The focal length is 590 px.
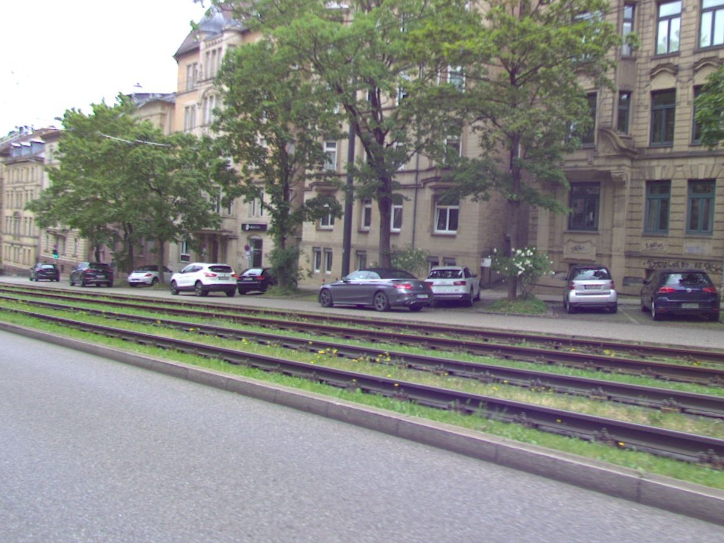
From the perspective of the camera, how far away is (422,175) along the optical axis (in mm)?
30454

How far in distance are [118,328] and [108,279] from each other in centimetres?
2845

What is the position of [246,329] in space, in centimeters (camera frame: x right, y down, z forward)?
(-251, 124, 1354)

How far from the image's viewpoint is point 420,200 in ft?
100

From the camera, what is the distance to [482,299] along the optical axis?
2508 cm

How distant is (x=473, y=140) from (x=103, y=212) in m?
26.1

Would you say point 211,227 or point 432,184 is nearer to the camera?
point 432,184

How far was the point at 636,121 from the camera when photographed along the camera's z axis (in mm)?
21795

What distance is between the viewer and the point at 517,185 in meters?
22.1

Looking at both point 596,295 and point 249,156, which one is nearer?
point 596,295

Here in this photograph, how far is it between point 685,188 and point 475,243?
10.0 meters

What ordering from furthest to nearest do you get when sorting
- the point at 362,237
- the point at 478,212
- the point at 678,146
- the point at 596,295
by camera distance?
the point at 362,237 → the point at 478,212 → the point at 678,146 → the point at 596,295

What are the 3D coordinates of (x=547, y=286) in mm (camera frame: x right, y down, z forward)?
(7964, 619, 24559)

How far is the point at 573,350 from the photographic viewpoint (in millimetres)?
9661

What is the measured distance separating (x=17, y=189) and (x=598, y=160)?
84.2m

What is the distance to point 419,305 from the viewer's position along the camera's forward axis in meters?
18.0

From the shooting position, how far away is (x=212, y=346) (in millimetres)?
11062

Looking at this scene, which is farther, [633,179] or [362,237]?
[362,237]

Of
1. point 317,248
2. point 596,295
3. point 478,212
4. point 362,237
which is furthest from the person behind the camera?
point 317,248

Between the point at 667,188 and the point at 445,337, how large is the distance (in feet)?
57.6

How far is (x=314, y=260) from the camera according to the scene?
123ft

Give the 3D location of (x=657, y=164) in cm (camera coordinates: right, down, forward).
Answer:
(1132, -398, 2133)

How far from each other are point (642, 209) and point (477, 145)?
8.75 meters
